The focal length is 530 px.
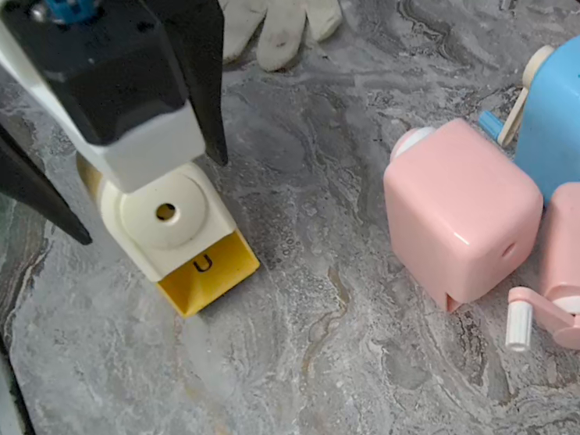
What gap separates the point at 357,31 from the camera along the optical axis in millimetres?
425

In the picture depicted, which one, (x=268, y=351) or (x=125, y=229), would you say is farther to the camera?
(x=268, y=351)

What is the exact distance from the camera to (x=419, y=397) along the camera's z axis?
0.260 m

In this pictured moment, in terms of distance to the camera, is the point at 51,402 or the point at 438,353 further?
the point at 51,402

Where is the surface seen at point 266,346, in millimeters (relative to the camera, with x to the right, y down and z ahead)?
(-11, 66, 298)

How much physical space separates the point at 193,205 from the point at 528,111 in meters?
0.177

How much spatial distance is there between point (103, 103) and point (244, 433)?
0.167m

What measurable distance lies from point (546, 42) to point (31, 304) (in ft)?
1.233

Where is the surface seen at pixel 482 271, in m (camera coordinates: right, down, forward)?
(0.087, 0.022, 0.228)

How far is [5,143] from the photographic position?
24.7cm

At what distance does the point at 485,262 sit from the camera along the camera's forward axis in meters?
0.223

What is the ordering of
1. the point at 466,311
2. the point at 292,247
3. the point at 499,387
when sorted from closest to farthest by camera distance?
the point at 499,387 < the point at 466,311 < the point at 292,247

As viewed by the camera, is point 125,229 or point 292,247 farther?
point 292,247

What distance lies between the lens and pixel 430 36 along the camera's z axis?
16.05 inches

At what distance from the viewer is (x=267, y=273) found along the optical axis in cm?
32.4

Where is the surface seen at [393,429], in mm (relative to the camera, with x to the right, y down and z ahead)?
(51, 100, 255)

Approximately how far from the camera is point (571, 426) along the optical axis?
0.756ft

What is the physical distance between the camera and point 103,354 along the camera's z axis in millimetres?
319

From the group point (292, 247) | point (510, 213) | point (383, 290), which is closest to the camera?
point (510, 213)

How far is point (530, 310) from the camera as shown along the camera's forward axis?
212mm

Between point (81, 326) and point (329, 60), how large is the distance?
23.2 centimetres

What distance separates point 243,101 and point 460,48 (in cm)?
16.2

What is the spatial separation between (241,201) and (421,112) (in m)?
0.134
